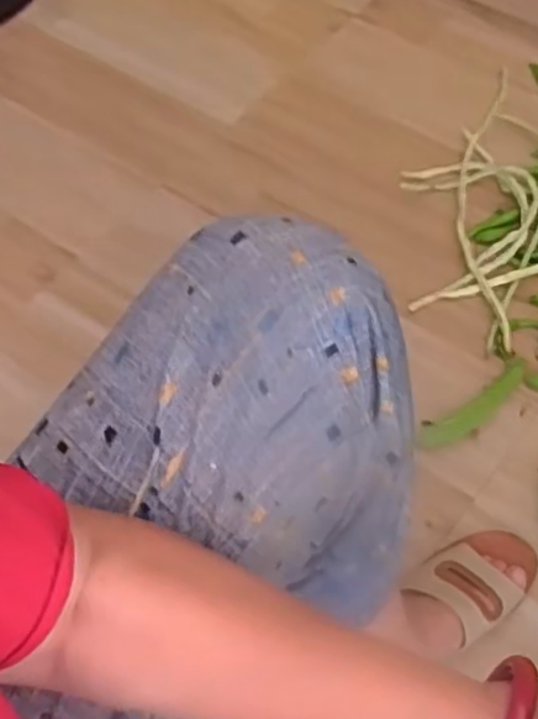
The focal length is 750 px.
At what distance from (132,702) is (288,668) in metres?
0.075

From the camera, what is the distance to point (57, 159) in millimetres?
1168

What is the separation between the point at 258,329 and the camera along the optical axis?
0.372 m

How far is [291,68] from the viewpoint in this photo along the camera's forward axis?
119.6 cm

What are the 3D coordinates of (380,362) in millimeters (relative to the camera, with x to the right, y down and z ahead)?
(59, 3, 394)

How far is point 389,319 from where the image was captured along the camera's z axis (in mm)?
414

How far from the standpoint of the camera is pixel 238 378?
0.371m

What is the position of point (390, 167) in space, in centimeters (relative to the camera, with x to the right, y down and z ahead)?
(16.6, -24.4, 105.2)

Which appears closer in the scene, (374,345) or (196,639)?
(196,639)

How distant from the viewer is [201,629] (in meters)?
0.318

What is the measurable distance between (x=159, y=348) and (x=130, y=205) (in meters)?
0.763

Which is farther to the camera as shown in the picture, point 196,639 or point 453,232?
point 453,232

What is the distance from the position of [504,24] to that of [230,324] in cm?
103.4

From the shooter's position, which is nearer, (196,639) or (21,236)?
(196,639)

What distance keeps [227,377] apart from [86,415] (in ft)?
0.251

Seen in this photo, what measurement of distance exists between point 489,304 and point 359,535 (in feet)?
1.793

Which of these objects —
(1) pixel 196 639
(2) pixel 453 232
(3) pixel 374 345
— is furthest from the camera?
(2) pixel 453 232

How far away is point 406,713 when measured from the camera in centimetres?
30.2

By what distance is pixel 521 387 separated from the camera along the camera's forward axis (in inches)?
33.18

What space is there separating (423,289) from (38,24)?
0.745 metres

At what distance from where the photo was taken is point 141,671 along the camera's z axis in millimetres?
325

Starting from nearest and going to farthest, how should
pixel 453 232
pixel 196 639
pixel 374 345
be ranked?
pixel 196 639
pixel 374 345
pixel 453 232

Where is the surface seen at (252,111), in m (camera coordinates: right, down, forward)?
(-0.013, -0.335, 1.176)
